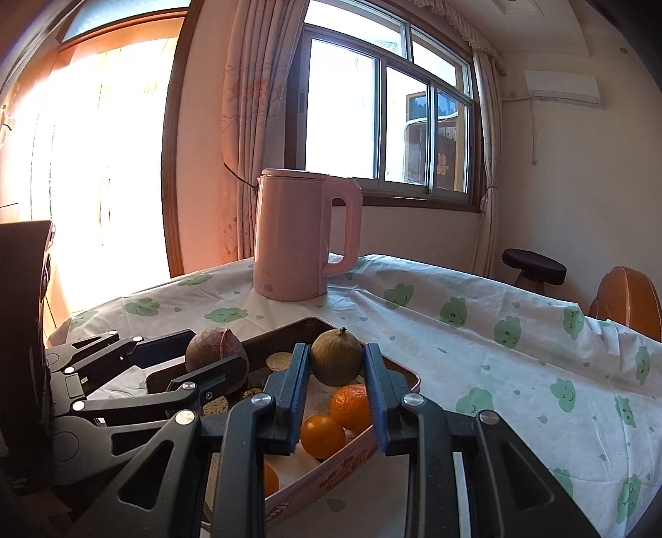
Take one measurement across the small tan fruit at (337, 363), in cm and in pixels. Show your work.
Real size ≈ 2.8 cm
Opposite edges: (336, 329), (338, 388)
Size in the image = √((338 - 336)² + (388 - 329)²) = 59 px
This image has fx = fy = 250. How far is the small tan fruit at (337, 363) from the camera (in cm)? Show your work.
Depth = focal length · real size / size in the image = 250 · 2.8 / 59 = 11.9 cm
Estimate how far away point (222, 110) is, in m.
0.753
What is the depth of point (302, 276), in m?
0.422
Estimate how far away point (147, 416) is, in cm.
8.0
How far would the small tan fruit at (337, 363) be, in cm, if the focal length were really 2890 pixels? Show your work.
Depth = focal length · real size / size in the image = 2890 · 2.8 / 59 = 137.2 cm
